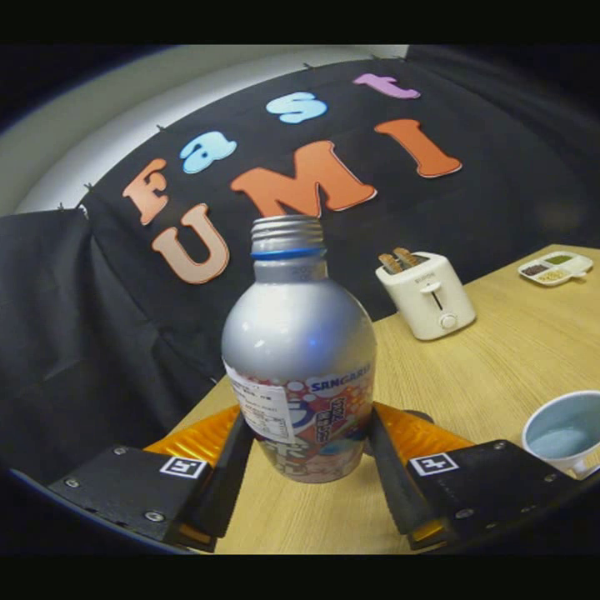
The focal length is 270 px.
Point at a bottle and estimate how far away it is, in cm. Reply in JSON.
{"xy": [298, 334], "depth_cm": 8.8}
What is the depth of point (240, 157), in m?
0.79
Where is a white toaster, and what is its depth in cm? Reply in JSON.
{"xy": [424, 288], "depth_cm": 43.4}
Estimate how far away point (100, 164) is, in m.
1.04
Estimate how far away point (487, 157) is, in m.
0.55
